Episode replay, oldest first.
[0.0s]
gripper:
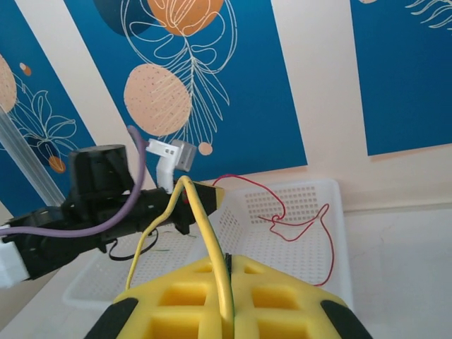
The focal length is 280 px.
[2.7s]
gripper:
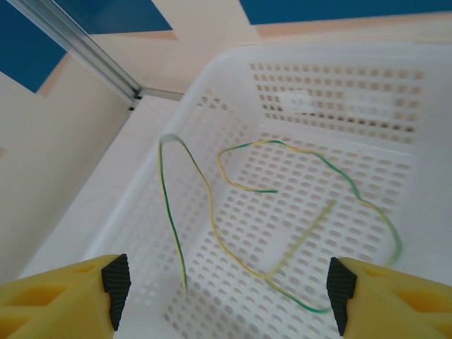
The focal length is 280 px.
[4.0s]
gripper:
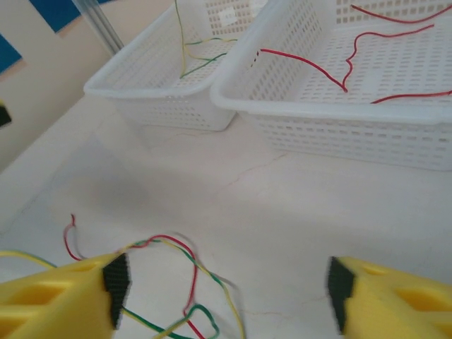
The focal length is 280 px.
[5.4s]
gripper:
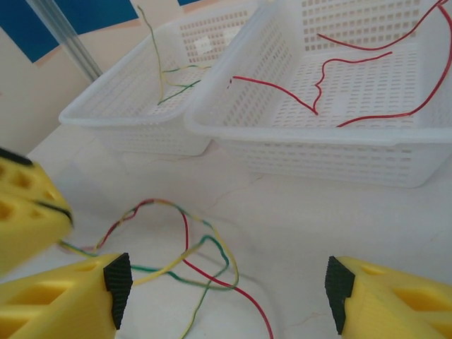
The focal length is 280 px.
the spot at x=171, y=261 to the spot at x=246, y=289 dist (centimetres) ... 9.4
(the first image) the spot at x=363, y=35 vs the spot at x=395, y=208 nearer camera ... spot at x=363, y=35
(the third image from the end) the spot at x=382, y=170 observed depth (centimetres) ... 26.6
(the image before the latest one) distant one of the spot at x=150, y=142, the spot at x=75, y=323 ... spot at x=150, y=142
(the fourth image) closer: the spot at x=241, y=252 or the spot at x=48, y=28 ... spot at x=241, y=252
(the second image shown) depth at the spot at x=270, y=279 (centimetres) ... 27.4
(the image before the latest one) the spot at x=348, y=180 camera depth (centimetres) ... 28.7
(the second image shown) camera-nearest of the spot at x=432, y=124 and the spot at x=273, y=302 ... spot at x=432, y=124
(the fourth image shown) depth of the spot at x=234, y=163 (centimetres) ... 38.0
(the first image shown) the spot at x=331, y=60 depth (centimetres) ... 50.7
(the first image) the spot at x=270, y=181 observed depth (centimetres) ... 67.5
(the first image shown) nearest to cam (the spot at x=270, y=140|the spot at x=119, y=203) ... spot at x=119, y=203
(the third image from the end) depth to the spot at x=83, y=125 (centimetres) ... 57.7
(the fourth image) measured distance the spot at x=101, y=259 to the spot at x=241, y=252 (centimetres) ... 21.6
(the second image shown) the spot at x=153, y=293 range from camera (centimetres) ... 31.3
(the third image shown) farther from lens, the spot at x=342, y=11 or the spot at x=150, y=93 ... spot at x=342, y=11
